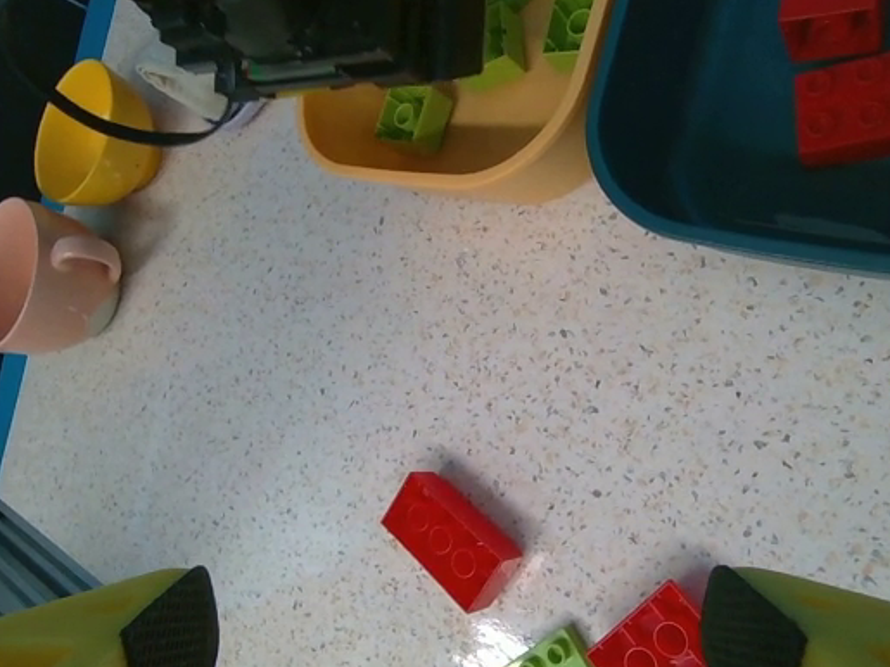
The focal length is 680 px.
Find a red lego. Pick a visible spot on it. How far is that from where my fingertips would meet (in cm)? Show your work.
Where the fingertips would meet: at (458, 602), depth ≈ 9.3 cm
Red lego: at (436, 524), depth ≈ 31.7 cm
Ahead = object depth − fingertip depth = 31.7 − 9.3 = 22.4 cm
Right of the fingertips ≈ -0.7 cm
Down from the fingertips ≈ 4.7 cm
Distance = √(ahead² + right² + down²) = √(22.4² + (-0.7)² + 4.7²) = 22.9 cm
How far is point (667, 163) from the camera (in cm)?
28.8
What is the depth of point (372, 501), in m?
0.367
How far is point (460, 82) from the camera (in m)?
0.365
